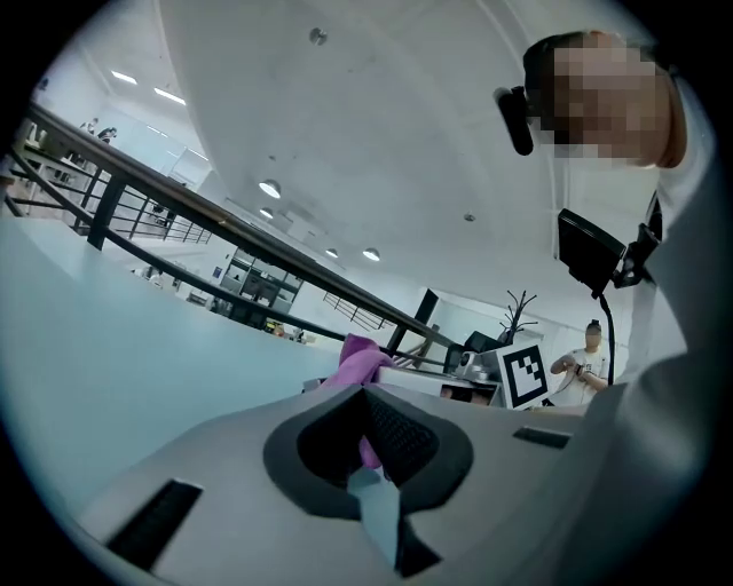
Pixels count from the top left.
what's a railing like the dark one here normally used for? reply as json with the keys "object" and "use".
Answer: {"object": "railing", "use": "keeping people from falling over an edge"}
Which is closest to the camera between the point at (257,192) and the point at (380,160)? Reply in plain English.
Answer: Of the two, the point at (257,192) and the point at (380,160), the one nearest the camera is the point at (380,160).
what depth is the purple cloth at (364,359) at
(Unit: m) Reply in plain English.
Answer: Along the camera's viewing axis, the purple cloth at (364,359) is 0.2 m out.
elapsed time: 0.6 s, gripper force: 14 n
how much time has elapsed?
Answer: the elapsed time is 0.6 s.
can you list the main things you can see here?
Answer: i can see a gripper, a purple cloth, a dark railing, ceiling lights, a board with a printed marker, a black screen-like device and some people.
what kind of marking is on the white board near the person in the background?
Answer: it has a black and white square marker pattern, a bit like a simple qr code.
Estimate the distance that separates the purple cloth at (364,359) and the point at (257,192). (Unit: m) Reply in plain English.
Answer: The real-world distance between the purple cloth at (364,359) and the point at (257,192) is approximately 7.2 m.
